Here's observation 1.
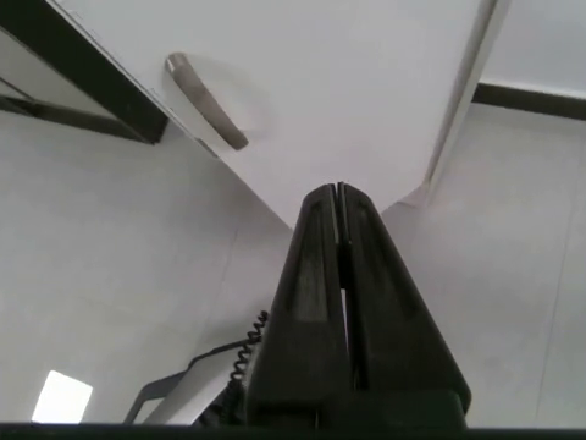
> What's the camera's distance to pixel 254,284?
102.7 cm
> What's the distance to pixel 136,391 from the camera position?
104.5 cm
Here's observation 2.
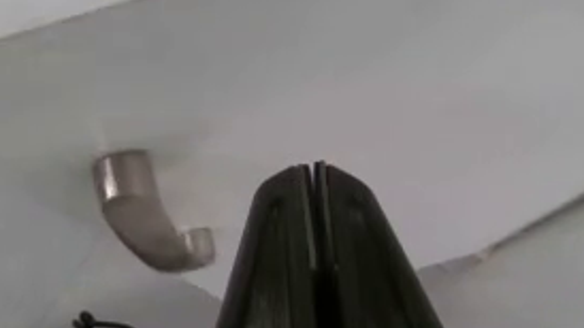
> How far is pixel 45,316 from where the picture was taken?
94.7 cm
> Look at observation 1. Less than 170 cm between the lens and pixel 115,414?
yes
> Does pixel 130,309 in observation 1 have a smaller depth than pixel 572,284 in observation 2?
no
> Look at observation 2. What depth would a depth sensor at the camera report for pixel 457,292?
94.3 cm
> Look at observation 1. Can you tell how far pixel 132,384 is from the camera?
105.2 cm
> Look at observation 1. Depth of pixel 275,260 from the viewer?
102.0 cm
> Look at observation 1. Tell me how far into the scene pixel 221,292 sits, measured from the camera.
104.4 cm
